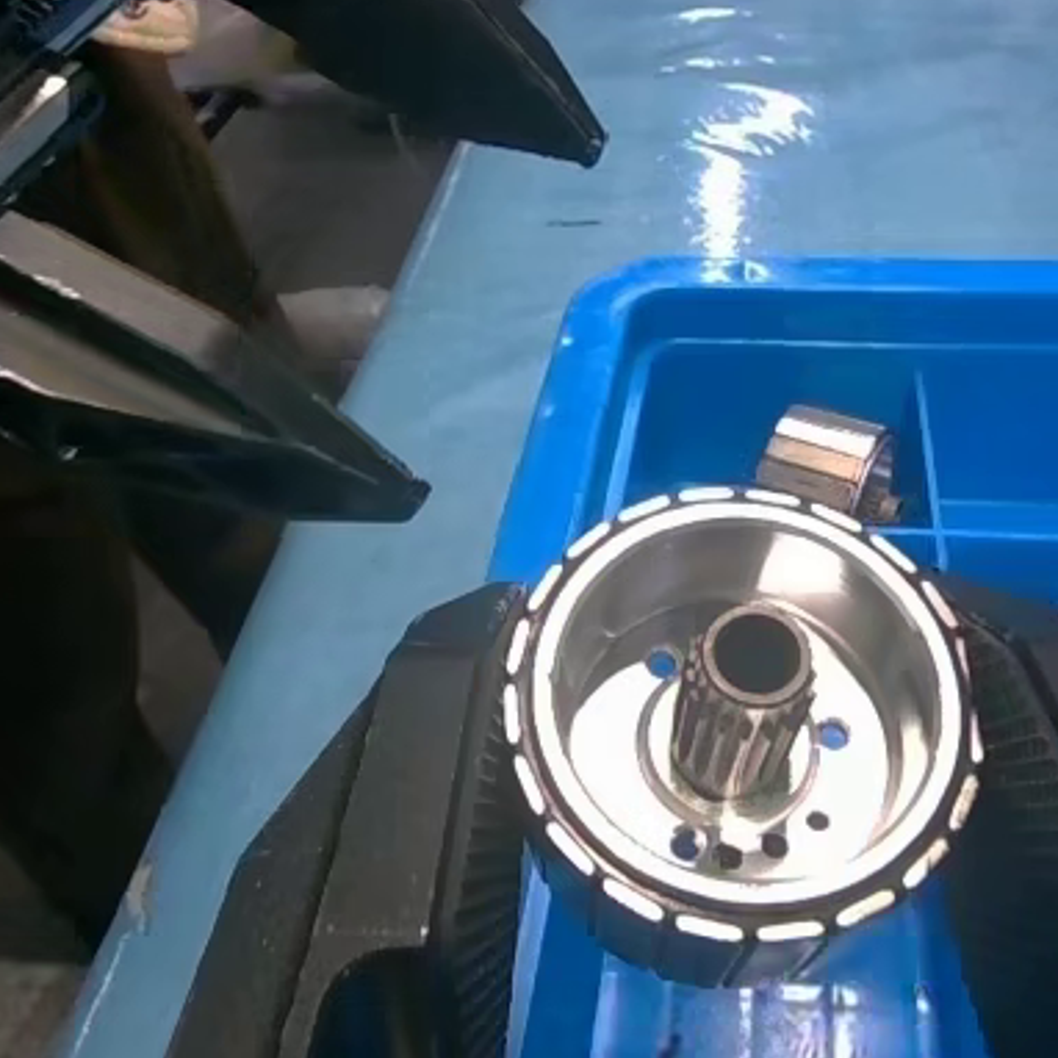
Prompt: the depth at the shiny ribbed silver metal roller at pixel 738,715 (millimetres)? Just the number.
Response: 76

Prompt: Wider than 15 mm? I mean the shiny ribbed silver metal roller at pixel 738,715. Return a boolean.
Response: True

